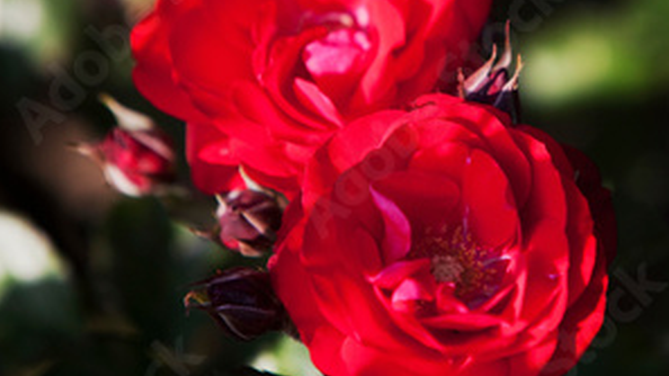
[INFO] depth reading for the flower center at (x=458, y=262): 11.5 inches
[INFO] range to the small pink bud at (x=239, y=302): 11.2 inches
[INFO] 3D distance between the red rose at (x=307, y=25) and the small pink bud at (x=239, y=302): 2.2 inches
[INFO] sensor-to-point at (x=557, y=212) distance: 10.7 inches
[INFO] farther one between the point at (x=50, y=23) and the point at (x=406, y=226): the point at (x=50, y=23)
